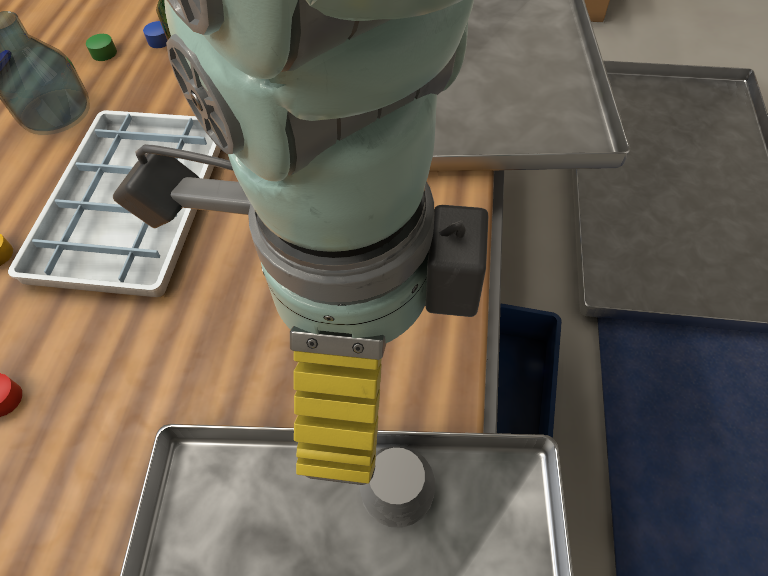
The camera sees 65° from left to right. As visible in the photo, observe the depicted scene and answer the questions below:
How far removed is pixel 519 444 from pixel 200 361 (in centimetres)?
34.6

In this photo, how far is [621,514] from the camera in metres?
1.281

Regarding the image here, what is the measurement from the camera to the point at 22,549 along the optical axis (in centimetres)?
55.2

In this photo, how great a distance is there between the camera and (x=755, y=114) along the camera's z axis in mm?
1936

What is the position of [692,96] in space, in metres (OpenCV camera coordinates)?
(1.025, -0.637, 1.994)

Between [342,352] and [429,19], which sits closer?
[429,19]

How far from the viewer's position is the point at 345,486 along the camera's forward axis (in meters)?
0.571

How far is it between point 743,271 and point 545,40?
3.397 ft

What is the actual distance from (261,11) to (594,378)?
1.491 m

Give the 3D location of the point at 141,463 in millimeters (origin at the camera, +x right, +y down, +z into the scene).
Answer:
(-240, 173, 593)

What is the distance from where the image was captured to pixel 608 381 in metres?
1.448

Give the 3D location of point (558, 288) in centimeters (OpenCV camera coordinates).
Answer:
(46.9, 0.1, 161.4)

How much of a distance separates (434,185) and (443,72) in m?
0.625

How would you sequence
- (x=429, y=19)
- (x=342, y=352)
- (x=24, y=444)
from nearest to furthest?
(x=429, y=19)
(x=342, y=352)
(x=24, y=444)

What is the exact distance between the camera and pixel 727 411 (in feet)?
4.588

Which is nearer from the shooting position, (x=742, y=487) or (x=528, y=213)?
(x=742, y=487)

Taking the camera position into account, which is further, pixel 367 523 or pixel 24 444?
pixel 24 444

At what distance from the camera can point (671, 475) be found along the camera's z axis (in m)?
1.322

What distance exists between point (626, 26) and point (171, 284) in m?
2.149

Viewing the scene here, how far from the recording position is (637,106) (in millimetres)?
1975

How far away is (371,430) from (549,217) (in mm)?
1593

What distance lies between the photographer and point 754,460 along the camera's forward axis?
1.335 meters

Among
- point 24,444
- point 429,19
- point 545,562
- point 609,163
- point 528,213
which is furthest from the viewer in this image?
point 528,213
